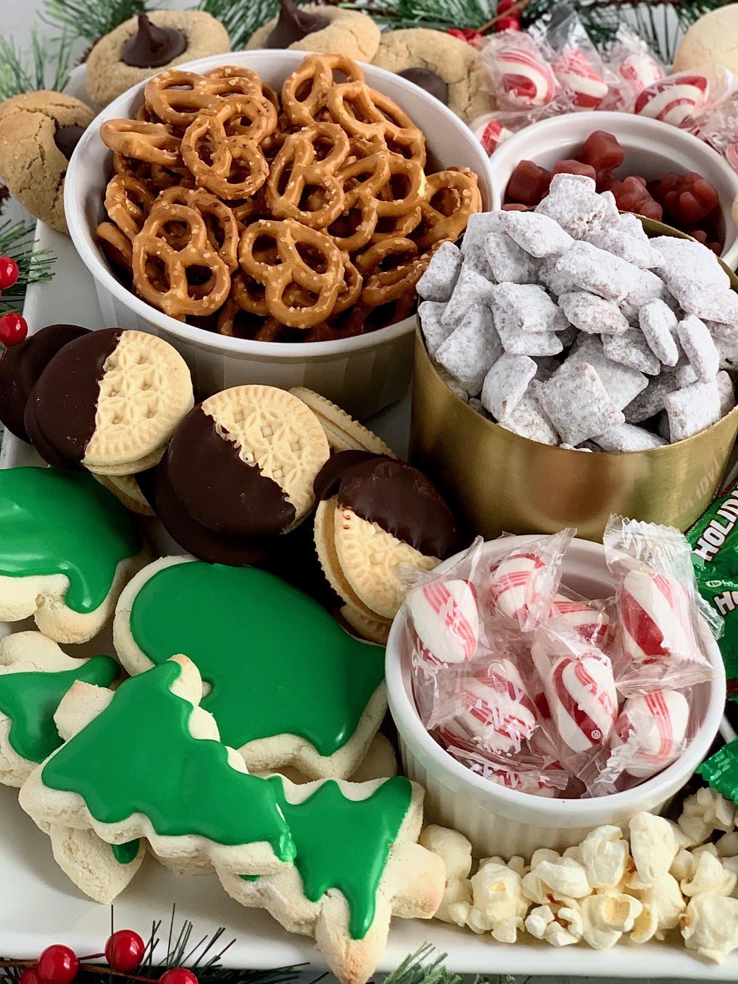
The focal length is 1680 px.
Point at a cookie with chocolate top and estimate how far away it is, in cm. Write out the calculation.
Location: (377, 530)
Edges: (375, 455), (381, 618)
Apparent size = sqrt((381 - 375)^2 + (618 - 455)^2) = 163 px
Physical size: about 4.6 cm
Distance = focal length * physical size / apparent size = 1680 * 4.6 / 163 = 47.4 cm
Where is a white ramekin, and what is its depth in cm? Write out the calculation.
Location: (265, 360)
Edges: (70, 233), (489, 206)
Apparent size = sqrt((489 - 70)^2 + (233 - 206)^2) = 420 px
Physical size: about 13.5 cm
Distance = focal length * physical size / apparent size = 1680 * 13.5 / 420 = 54.0 cm
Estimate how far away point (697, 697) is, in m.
0.447
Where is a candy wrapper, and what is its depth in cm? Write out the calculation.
Location: (654, 607)
Edges: (636, 520), (668, 688)
Apparent size = sqrt((668 - 636)^2 + (688 - 520)^2) = 171 px
Physical size: about 4.5 cm
Distance = focal length * physical size / apparent size = 1680 * 4.5 / 171 = 44.2 cm
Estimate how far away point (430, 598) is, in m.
0.449
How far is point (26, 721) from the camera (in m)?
0.459
